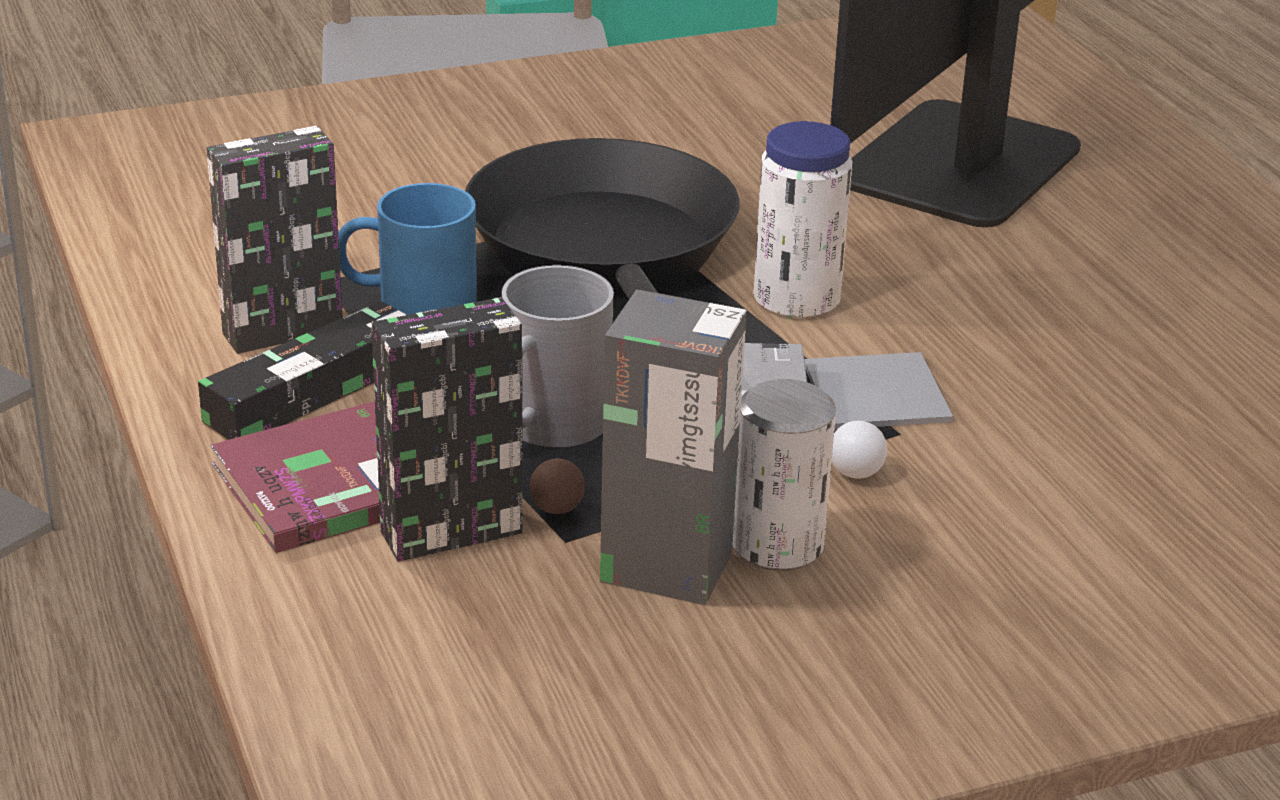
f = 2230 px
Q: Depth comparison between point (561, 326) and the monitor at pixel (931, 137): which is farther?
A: the monitor at pixel (931, 137)
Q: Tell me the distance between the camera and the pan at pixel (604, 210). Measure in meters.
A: 2.00 m
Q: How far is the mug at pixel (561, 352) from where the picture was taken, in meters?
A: 1.64 m
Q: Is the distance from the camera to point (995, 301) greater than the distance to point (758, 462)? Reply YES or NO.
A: YES
